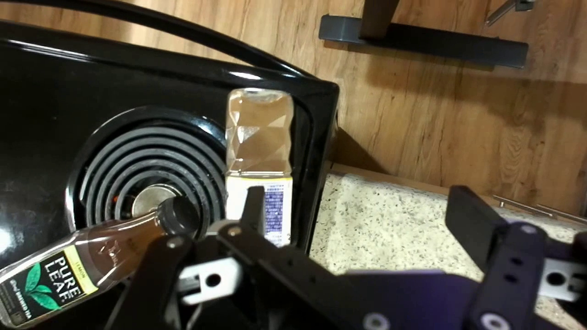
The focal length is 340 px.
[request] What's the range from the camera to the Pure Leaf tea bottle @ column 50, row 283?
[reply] 32 cm
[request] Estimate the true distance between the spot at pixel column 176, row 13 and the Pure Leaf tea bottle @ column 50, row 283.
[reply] 124 cm
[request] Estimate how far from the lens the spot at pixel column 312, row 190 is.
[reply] 35 cm
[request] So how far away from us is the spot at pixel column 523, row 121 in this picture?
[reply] 115 cm
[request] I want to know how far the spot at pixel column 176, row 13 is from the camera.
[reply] 131 cm
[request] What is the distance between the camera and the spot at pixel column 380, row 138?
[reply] 123 cm
